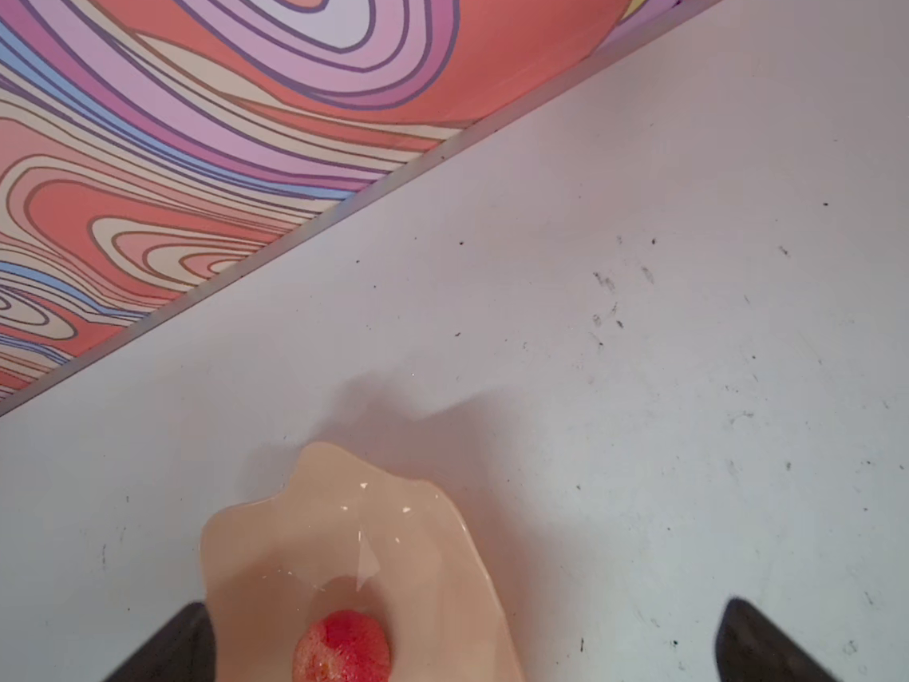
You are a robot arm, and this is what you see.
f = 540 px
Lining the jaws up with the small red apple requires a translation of 6.5 centimeters left and 20.9 centimeters down.
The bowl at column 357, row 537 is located 28.4 centimeters from the end effector's fingertips.
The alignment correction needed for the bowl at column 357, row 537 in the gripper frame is 6.6 centimeters left and 19.3 centimeters down.
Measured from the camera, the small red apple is 30.3 centimeters away.
